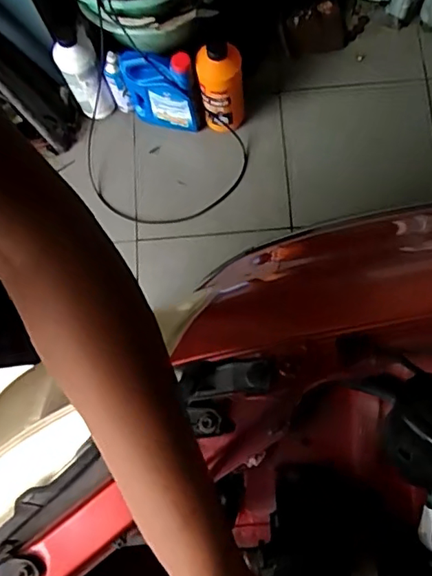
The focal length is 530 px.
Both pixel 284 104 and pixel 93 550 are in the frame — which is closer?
pixel 93 550

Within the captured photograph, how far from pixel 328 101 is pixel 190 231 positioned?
19.48 inches

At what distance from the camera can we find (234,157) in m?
1.38

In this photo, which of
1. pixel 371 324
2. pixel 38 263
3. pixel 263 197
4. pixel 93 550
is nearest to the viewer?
pixel 38 263

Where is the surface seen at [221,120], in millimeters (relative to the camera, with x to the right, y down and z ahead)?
(16, -403, 1336)

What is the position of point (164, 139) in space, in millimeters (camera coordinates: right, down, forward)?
(-126, -372, 1402)

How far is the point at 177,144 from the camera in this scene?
1.40m

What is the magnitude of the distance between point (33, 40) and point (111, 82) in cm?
18.1

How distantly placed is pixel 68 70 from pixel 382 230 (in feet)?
3.24

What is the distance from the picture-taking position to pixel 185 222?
1388 mm

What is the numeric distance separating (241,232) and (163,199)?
223 mm

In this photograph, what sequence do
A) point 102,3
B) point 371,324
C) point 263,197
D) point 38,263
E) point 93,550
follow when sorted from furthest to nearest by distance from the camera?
point 263,197 → point 102,3 → point 93,550 → point 371,324 → point 38,263

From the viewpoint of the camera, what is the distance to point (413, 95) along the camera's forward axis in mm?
1403

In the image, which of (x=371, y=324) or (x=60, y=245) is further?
(x=371, y=324)

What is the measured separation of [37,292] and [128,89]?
1095 millimetres

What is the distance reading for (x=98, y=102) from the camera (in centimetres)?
139.5

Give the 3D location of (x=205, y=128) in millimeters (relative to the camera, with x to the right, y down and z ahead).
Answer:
(-23, -394, 1376)

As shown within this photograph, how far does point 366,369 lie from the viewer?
17.90 inches

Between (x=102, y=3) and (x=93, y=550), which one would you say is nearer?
(x=93, y=550)

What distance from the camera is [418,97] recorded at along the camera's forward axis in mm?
1404

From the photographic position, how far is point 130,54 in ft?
4.00

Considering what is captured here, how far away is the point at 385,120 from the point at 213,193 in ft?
1.62

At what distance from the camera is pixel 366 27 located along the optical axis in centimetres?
135.5
